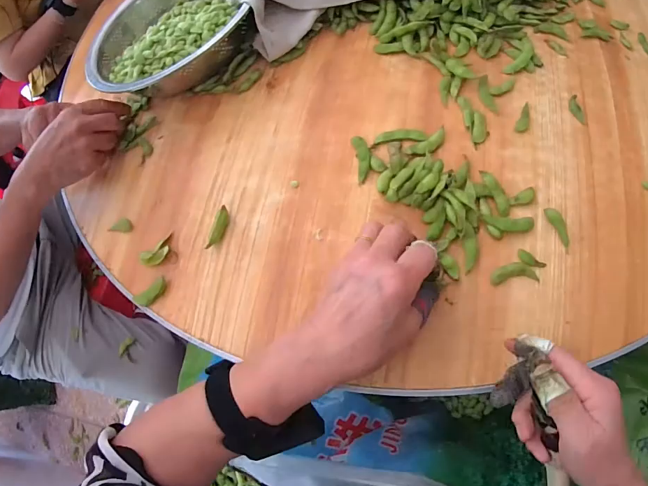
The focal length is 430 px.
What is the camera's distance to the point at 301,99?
46.0 cm

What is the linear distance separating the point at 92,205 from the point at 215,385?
1.058 ft

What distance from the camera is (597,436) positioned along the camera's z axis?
0.699 ft

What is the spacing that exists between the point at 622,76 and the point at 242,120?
17.71 inches

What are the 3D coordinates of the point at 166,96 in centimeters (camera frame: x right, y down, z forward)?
(-20.5, -19.0, 50.3)

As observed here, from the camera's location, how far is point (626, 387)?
399mm

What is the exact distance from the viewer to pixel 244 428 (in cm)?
28.0

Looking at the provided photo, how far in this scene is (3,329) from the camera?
2.057ft

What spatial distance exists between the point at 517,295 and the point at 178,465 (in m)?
0.31

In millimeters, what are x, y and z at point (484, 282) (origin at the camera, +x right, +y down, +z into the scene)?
(139, 33, 354)

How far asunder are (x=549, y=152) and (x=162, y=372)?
2.042 ft

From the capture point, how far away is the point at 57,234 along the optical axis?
0.76 m

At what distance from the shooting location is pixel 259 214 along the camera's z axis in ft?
1.38

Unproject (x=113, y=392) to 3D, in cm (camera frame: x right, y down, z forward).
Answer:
(-36.1, 23.8, 62.7)

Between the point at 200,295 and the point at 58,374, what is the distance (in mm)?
468

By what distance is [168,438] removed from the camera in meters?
0.27

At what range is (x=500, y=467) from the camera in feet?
1.17

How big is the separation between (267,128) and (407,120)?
149 millimetres
